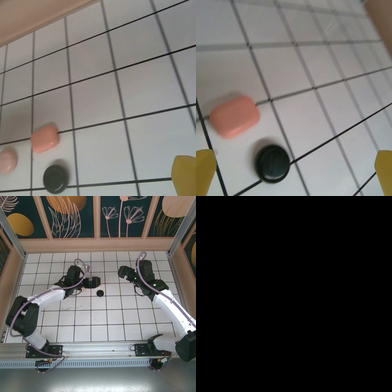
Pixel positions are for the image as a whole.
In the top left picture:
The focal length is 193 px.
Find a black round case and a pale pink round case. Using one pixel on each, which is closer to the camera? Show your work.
Black round case: at (56, 178), depth ≈ 33.5 cm
Pale pink round case: at (7, 160), depth ≈ 40.6 cm
Compare the depths: 33.5 < 40.6
Answer: black round case
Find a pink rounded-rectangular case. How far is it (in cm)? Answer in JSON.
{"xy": [45, 138], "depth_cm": 37.2}
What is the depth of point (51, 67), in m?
0.459
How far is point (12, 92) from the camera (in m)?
0.490
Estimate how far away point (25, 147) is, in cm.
41.0
